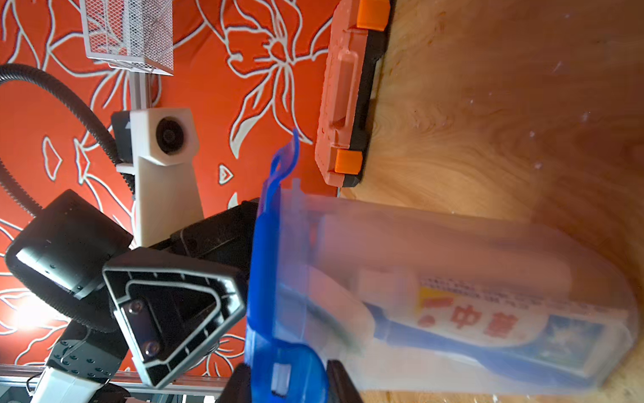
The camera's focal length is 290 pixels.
1. So how far away from us is the spot at pixel (x=514, y=100) in this picture?
Approximately 19.0 centimetres.
2. Say the depth of the spot at pixel (x=71, y=185).
Approximately 56.7 centimetres.
3. From the camera's point of view, how much farther is the spot at pixel (x=70, y=52) than the spot at pixel (x=503, y=82)?
Approximately 31.1 centimetres.
